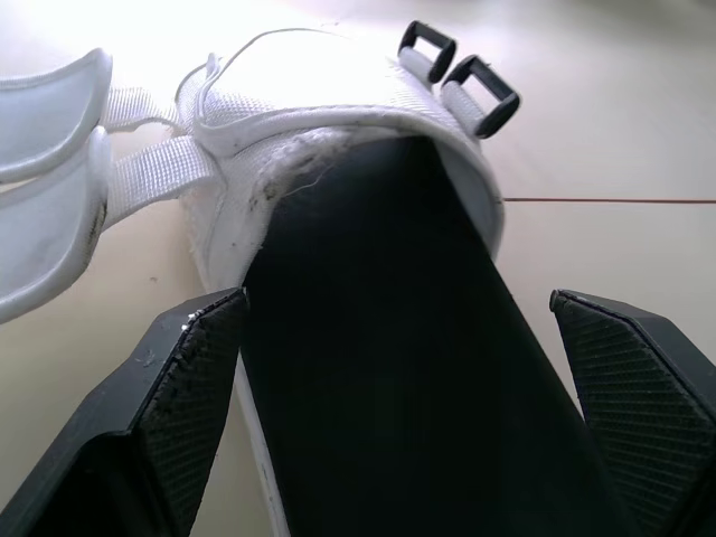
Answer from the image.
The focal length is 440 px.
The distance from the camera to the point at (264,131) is ninety-nine millimetres.
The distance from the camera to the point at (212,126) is one hundred one millimetres.
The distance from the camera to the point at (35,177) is one hundred eleven millimetres.
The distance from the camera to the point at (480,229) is one hundred thirty millimetres.
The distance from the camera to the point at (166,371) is sixty-two millimetres.
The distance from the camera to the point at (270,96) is one hundred three millimetres.
